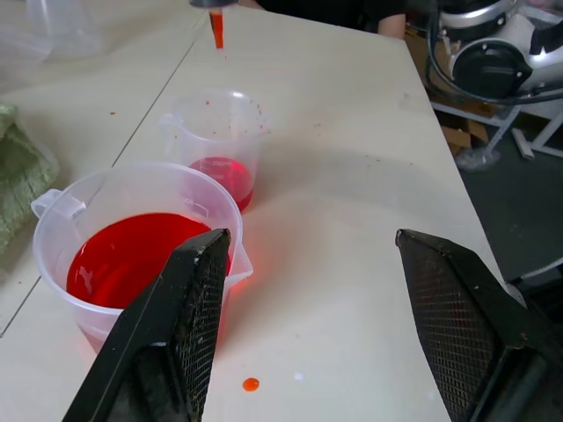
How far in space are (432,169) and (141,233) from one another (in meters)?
0.352

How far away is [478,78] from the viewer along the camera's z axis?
31.0 centimetres

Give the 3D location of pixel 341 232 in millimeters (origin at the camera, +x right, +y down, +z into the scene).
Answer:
(58, 17, 327)

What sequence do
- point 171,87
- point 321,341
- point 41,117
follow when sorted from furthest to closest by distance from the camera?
1. point 171,87
2. point 41,117
3. point 321,341

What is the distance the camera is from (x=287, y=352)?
0.796ft

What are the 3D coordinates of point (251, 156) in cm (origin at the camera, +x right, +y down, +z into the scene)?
(-2.5, -5.1, 29.9)

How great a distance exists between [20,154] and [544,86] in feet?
1.505

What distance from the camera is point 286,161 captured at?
1.254 feet

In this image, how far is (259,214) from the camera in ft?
1.064

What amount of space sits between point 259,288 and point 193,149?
0.121 metres

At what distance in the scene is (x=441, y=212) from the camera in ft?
1.228

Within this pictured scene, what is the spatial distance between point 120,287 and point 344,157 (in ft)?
0.930

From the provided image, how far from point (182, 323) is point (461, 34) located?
343 millimetres

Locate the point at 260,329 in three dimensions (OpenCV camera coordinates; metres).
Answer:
(-0.014, 0.083, 0.251)

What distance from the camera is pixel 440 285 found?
3.04 inches

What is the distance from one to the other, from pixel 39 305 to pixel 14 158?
138 millimetres

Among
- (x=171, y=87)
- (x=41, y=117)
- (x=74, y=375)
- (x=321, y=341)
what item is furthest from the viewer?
(x=171, y=87)

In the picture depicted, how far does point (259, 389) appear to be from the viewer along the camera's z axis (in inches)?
8.82

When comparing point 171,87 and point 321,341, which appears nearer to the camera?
point 321,341

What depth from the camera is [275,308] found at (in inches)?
10.39

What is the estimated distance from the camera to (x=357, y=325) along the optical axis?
26.5cm

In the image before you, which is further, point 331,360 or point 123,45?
point 123,45

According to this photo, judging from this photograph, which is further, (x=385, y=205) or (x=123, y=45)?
(x=123, y=45)
